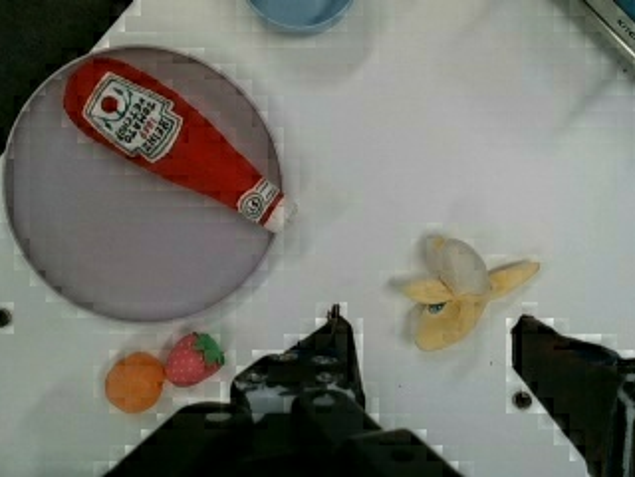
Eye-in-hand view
[request] In this picture, how far from the camera is the spot at pixel (427, 32), in millimetres? No need to be exact. Return JSON.
[reply] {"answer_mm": 583}
[request] Work out how far the spot at pixel (336, 92) is from the camera's viewpoint. Give it in millimetres. No need to be exact. Return JSON.
[reply] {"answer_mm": 578}
[request] Where along the depth axis is the spot at pixel (153, 398), counting from the camera, in millimetres? No need to be exact. Return JSON.
[reply] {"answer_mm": 551}
